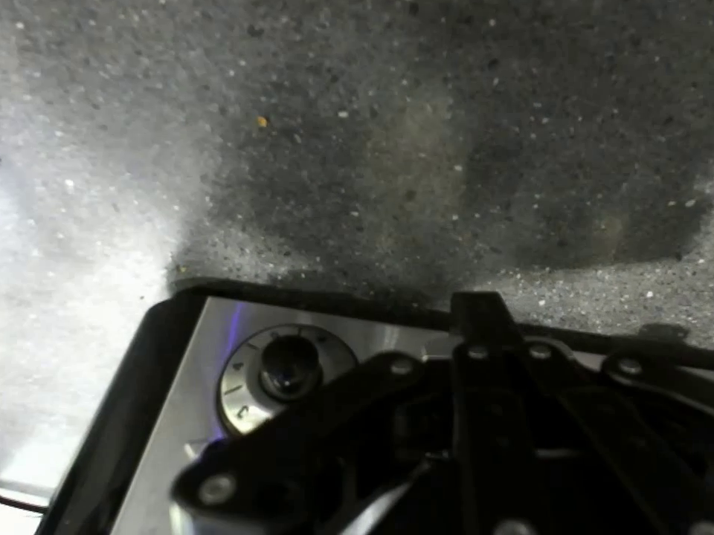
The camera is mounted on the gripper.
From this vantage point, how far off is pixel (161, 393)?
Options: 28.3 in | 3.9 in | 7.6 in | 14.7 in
7.6 in
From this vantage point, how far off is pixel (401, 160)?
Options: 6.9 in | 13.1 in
6.9 in
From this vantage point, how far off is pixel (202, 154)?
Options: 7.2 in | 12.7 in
7.2 in
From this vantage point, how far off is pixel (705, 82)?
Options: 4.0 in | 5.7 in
5.7 in
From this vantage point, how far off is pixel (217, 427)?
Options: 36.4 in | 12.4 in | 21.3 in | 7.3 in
7.3 in
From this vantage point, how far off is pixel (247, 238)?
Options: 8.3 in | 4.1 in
8.3 in
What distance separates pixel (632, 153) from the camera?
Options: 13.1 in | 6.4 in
6.4 in
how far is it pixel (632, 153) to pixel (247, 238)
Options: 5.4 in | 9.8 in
5.4 in
